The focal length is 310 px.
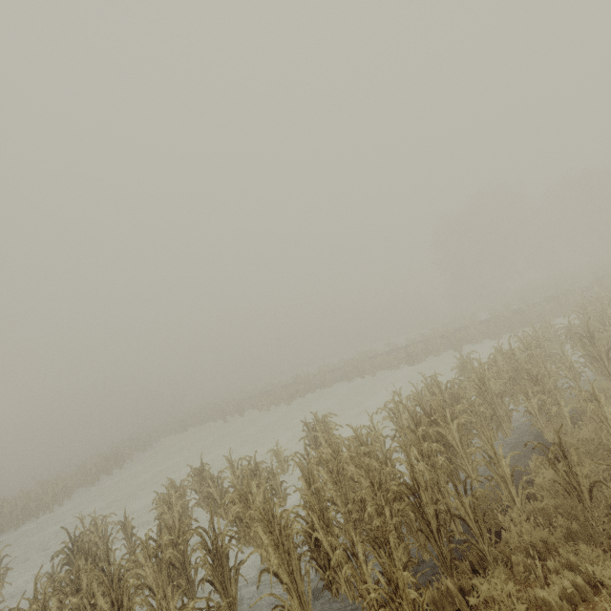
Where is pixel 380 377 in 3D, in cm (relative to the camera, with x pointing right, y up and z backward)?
(611, -587, -2489)

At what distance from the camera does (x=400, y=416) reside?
8641 mm

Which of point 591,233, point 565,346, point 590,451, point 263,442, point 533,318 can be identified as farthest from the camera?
point 591,233

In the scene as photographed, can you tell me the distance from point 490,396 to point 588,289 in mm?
19116

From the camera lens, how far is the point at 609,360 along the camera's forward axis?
840 cm

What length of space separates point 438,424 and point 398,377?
629 inches

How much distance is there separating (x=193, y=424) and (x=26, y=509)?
17.5 metres

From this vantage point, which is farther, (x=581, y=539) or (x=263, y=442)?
(x=263, y=442)

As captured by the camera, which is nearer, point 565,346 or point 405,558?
point 405,558

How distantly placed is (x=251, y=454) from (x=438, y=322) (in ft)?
114

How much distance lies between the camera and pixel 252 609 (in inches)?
221

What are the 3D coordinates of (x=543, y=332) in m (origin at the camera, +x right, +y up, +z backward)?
(9.90, -1.13, -12.70)

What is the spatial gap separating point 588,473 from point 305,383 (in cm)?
2488

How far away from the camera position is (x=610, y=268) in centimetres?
2278

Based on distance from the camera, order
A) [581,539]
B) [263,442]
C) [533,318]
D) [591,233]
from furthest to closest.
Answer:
[591,233] → [533,318] → [263,442] → [581,539]

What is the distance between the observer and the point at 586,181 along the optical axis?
34.4 metres

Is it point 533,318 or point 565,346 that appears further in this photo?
point 533,318

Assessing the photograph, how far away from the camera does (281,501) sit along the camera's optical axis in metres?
8.88

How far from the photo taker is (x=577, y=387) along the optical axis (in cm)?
831

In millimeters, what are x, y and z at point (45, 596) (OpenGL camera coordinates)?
(-4527, -5059, -5316)
